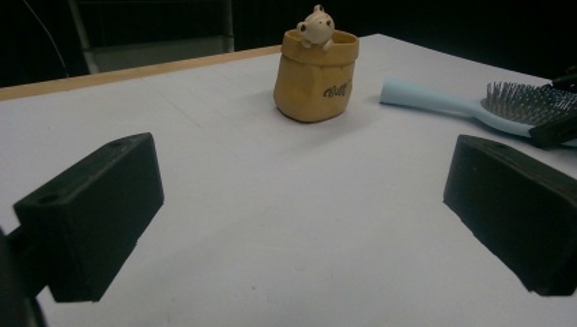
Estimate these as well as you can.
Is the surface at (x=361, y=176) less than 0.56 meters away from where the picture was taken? Yep
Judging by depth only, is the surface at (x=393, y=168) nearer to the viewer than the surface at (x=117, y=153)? Nope
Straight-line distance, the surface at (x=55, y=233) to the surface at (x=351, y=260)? 0.149 meters
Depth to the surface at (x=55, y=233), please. 0.054 meters
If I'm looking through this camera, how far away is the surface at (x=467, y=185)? 0.078 meters
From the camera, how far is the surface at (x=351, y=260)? 0.172 meters
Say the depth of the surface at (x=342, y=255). 0.175 meters
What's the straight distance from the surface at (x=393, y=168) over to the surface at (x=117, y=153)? 0.223 meters
